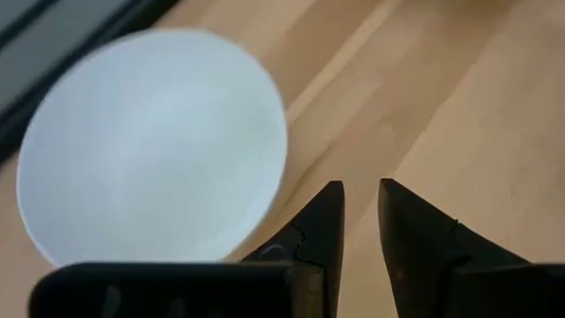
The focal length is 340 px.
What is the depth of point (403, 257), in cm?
7.7
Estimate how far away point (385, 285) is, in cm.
22.2
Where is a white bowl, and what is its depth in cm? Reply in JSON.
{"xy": [153, 151], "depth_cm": 25.4}
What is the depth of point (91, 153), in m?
0.24
